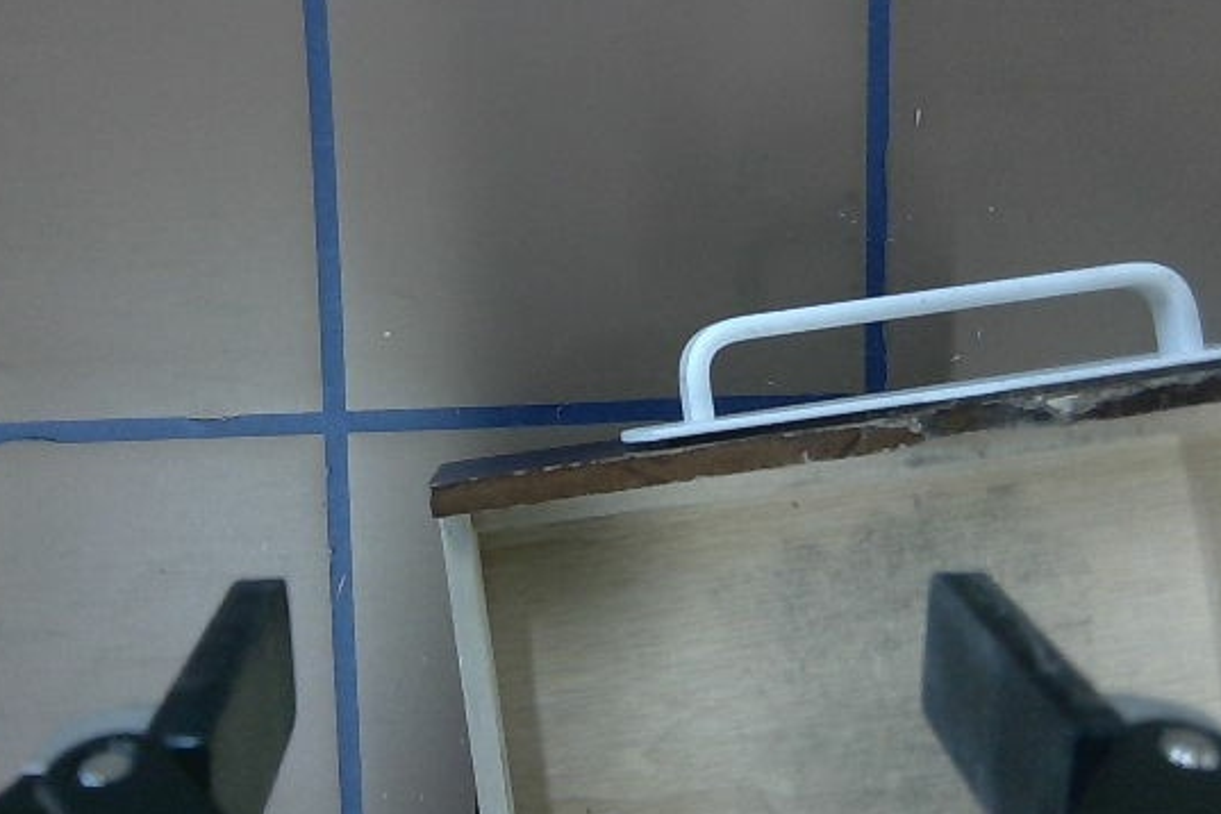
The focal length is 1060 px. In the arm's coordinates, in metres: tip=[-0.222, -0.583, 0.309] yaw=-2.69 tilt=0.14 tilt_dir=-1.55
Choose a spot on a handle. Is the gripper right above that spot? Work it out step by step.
Handle: at (1158, 285)
Going straight down, the gripper lands at: (534, 360)
Error right in the picture: about 0.193 m
Error up in the picture: about 0.036 m
Picture right, in the arm's axes = (cos(yaw), sin(yaw)) = (cos(-2.69), sin(-2.69)) = (-0.900, -0.436)
Picture up, in the arm's axes = (-sin(yaw), cos(yaw)) = (0.436, -0.900)
Move = error right * picture right + error up * picture up = 0.193 * (-0.900, -0.436) + 0.036 * (0.436, -0.900) = (-0.158, -0.117) m
New position = tip + move = (-0.222, -0.583) + (-0.158, -0.117) = (-0.380, -0.700) m
Distance to move = sqrt((-0.158)^2 + (-0.117)^2) = 0.197 m
Lined up (within 0.02 m)? 0.197 >= 0.02, so no
